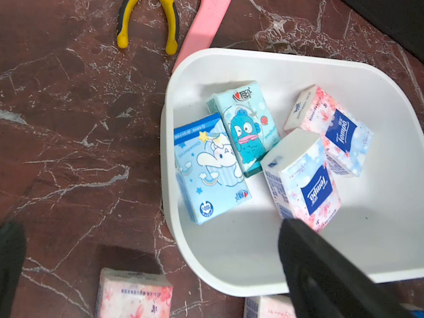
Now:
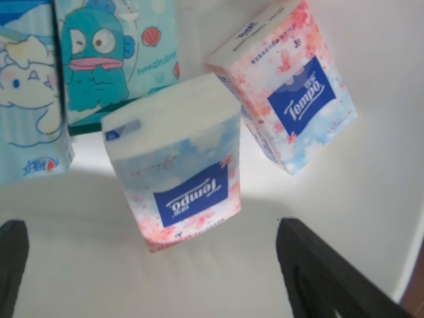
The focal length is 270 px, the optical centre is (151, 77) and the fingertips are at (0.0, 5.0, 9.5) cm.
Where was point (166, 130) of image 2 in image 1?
[296, 152]
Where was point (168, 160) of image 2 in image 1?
[302, 166]
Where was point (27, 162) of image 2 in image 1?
[236, 194]
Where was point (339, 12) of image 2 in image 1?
[336, 86]
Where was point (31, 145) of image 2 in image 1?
[235, 184]
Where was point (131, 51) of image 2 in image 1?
[259, 129]
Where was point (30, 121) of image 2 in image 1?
[231, 172]
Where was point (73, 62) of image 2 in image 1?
[239, 140]
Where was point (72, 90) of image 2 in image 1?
[242, 153]
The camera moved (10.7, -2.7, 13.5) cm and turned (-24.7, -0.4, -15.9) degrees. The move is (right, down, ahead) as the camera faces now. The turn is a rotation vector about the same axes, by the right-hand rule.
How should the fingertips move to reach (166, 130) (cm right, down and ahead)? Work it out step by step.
In image 1: (296, 152)
Lens distortion: small
With the camera's turn undone = (296, 152) rotated by (24.7, 0.4, 15.9) degrees = (282, 70)
Parallax in x = 282 - 166 = 116 px
Pixels from centre = 282 - 151 = 131 px
Depth = (focal length · move right - pixels from centre · move ahead) / parallax = (270 · 10.7 - 131 · 13.5) / 116 = (2889 - 1768.5) / 116 = 1120.5 / 116 = 9.7 cm
Right of the camera ≈ 0.5 cm
Down from the camera ≈ 1.7 cm
From the fingertips = (right, down, depth) - fingertips = (0.5, 1.7, 9.7) - (0.0, 5.0, 9.5) = (0.5, -3.3, 0.2) cm
Would the fingertips close on that exact spot? no
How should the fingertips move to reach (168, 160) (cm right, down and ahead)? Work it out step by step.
In image 1: (302, 166)
Lens distortion: small
With the camera's turn undone = (302, 166) rotated by (24.7, 0.4, 15.9) degrees = (281, 83)
Parallax in x = 281 - 168 = 113 px
Pixels from centre = 281 - 151 = 130 px
Depth = (focal length · move right - pixels from centre · move ahead) / parallax = (270 · 10.7 - 130 · 13.5) / 113 = (2889 - 1755) / 113 = 1134 / 113 = 10.0 cm
Right of the camera ≈ 0.6 cm
Down from the camera ≈ 2.8 cm
From the fingertips = (right, down, depth) - fingertips = (0.6, 2.8, 10.0) - (0.0, 5.0, 9.5) = (0.6, -2.2, 0.5) cm
Would the fingertips close on that exact spot? maybe
